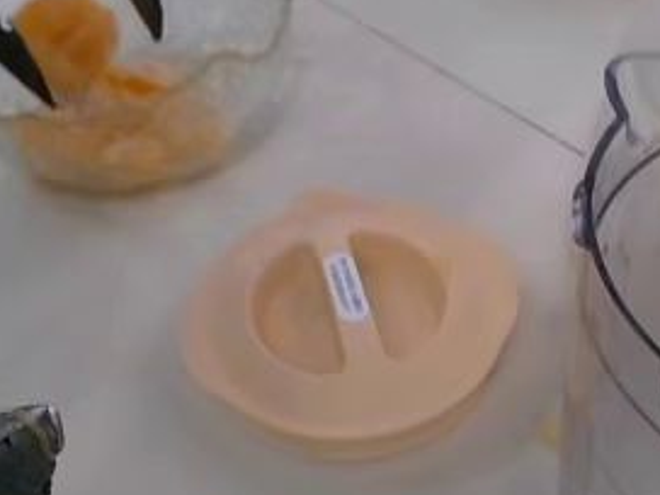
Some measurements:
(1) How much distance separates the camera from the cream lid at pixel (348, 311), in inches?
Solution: Around 15 inches.
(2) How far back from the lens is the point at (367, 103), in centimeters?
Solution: Around 52 centimeters.
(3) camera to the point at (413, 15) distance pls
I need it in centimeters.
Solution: Depth: 58 centimeters.
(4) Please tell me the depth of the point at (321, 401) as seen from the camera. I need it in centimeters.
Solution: 36 centimeters from the camera.
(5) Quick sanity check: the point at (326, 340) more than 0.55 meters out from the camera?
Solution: No
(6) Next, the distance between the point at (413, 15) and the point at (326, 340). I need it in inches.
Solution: 10 inches
